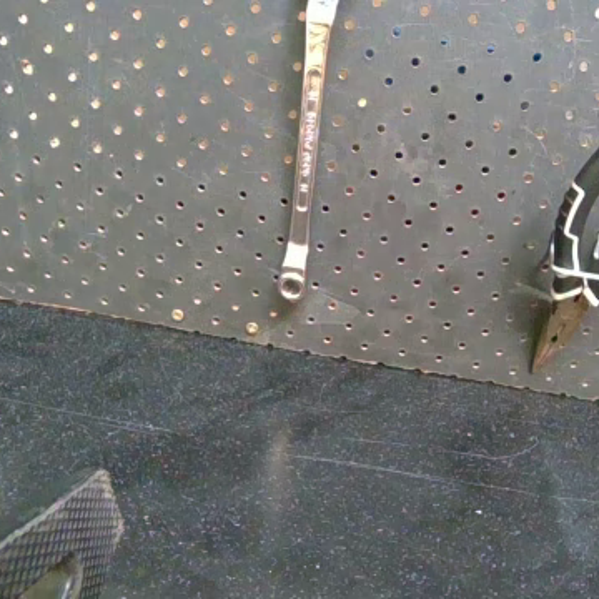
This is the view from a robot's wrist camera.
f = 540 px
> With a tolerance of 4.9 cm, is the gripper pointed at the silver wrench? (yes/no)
no
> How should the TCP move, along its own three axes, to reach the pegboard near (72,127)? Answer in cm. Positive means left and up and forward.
[19.3, 2.4, 25.4]
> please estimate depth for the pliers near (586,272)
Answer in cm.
30.5
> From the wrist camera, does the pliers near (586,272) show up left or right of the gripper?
right
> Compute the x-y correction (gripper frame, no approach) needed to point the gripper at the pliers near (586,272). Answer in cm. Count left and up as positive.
[-11.3, -4.7]
